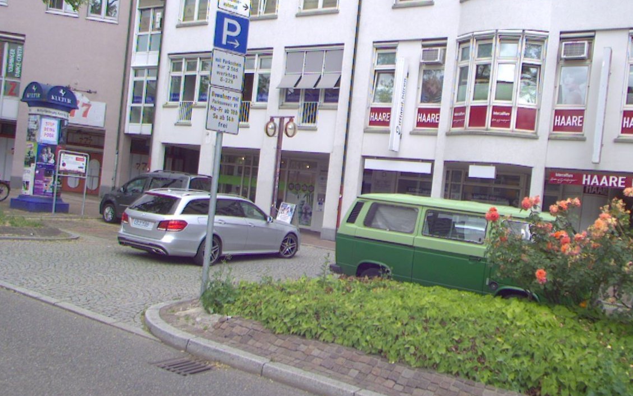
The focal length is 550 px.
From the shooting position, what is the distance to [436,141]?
18083 millimetres

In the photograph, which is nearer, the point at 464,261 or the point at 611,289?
the point at 611,289

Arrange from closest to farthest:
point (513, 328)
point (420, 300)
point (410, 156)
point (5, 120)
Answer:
point (513, 328) → point (420, 300) → point (410, 156) → point (5, 120)

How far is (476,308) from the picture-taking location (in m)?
5.94

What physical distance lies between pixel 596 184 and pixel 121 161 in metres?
22.1

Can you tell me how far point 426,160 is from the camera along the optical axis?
18.4 m

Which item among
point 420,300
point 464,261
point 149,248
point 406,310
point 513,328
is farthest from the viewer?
point 149,248

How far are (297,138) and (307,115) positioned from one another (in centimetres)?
179

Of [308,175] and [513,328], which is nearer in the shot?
[513,328]

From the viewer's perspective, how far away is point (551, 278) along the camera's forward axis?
579cm

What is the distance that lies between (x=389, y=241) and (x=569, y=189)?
1158cm

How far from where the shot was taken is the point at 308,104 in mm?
21888

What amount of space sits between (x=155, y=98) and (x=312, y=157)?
7896 millimetres

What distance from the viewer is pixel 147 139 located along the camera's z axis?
30866 mm

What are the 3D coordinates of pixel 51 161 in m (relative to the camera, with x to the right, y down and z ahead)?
(-8.86, -1.17, 19.12)

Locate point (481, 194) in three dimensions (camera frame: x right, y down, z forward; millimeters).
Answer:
(6012, -115, 19887)

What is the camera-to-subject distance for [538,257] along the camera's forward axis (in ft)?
20.0

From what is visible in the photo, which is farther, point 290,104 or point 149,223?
point 290,104

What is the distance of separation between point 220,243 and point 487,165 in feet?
31.4

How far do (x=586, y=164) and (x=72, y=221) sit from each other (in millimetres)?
15489

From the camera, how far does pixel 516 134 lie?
16.3 m

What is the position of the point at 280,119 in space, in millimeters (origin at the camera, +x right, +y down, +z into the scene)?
(-1201, -2564, 19046)

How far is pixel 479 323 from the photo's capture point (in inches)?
212
